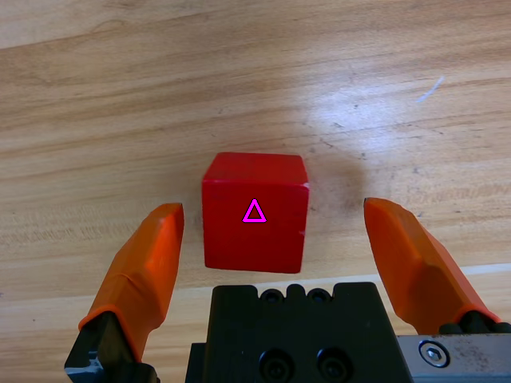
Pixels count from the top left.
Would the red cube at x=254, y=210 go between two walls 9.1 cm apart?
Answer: yes
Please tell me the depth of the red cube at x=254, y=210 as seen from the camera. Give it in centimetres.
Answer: roughly 11.1 cm
